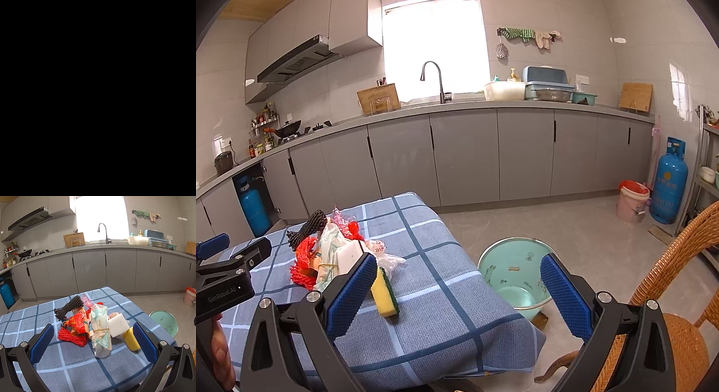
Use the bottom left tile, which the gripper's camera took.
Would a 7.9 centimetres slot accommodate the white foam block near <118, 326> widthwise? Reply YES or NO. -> YES
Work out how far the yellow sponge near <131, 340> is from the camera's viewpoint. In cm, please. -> ~24.2 centimetres
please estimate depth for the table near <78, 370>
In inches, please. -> ~8.3 inches
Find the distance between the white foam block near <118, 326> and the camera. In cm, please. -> ~25.6 centimetres
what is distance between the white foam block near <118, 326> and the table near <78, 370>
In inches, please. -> ~6.8 inches
